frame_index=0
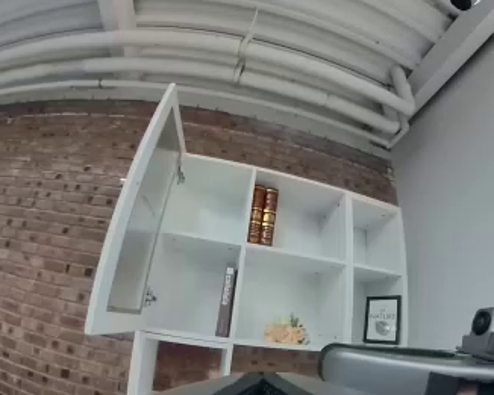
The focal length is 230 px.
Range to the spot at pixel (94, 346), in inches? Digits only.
29.1
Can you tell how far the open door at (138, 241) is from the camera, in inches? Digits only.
20.9
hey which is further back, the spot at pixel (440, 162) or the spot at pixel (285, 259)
spot at pixel (440, 162)
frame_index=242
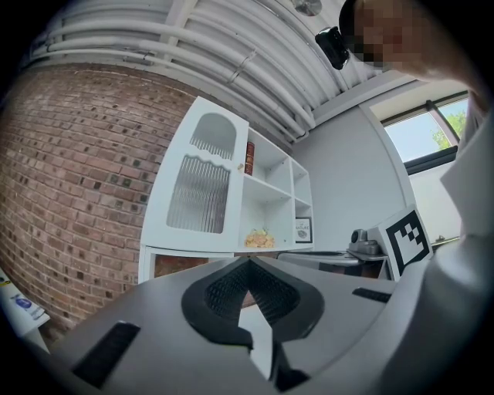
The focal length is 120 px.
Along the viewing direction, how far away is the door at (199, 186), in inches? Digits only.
14.7
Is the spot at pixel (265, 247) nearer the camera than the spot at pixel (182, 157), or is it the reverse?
spot at pixel (182, 157)
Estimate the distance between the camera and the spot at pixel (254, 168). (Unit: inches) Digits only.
35.2
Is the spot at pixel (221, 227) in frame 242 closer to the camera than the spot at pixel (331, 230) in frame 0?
Yes.
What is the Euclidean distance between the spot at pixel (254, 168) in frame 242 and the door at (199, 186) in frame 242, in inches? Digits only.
23.6
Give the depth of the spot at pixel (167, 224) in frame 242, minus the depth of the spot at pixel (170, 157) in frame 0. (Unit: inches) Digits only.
-16.5
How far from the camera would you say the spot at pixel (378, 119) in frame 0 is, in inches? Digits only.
49.3
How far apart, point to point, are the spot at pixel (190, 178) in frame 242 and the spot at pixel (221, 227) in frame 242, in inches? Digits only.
7.6
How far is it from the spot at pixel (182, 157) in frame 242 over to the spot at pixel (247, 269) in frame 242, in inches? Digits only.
15.2
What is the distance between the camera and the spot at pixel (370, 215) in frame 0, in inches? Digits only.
39.3
